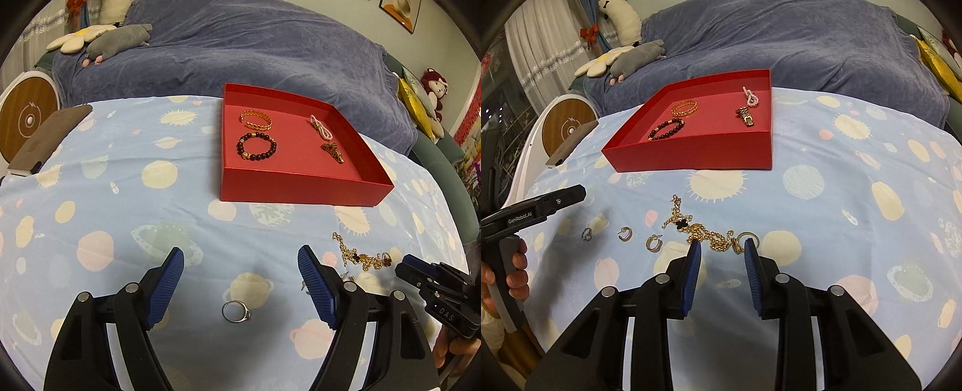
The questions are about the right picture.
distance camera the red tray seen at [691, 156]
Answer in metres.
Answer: ~0.208 m
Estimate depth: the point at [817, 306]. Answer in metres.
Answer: ~0.063 m
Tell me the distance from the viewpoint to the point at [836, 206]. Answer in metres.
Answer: ~0.155 m
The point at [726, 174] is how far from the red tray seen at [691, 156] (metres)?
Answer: ~0.045 m
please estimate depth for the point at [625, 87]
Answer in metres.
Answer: ~0.873 m
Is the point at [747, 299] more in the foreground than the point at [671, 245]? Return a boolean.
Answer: true
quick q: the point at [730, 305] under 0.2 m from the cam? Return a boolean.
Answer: true
